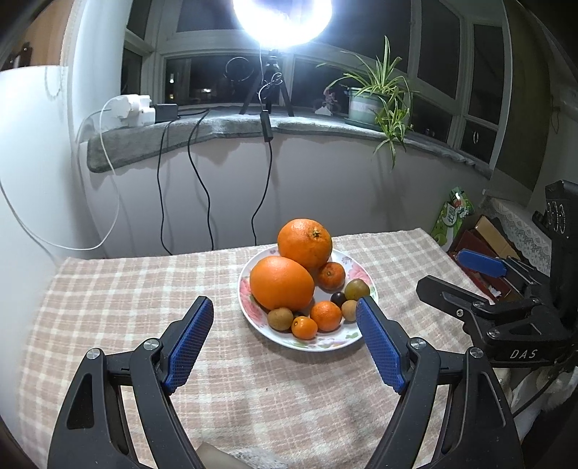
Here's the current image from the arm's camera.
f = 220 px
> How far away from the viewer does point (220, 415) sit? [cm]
16 centimetres or so.
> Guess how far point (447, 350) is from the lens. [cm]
Its depth is about 22 centimetres.
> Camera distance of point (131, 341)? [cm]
20 centimetres.
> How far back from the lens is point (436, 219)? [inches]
Looks like 30 inches.
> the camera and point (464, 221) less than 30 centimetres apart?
no
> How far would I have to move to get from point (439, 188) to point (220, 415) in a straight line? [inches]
Approximately 35 inches.
